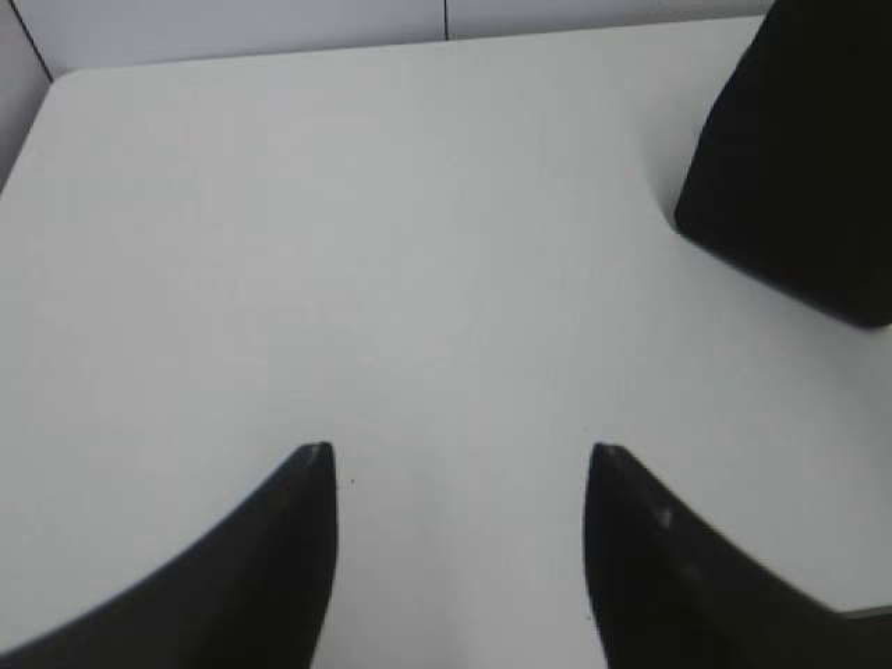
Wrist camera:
Question: Should the hand be moved left or right to match up with the bag at (803, 166)? Reply in plain English.
Answer: Right.

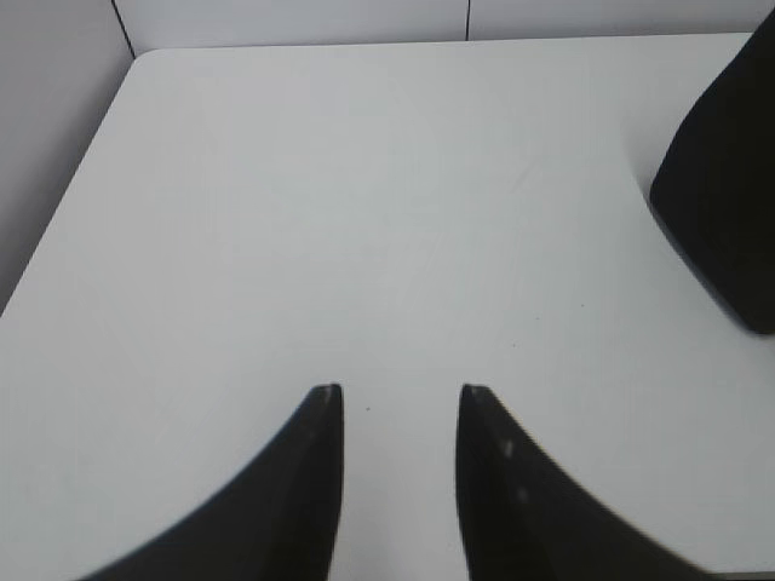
Question: Should the hand be moved left or right to match up with the black bag at (727, 195)? Reply in plain English.
Answer: Right.

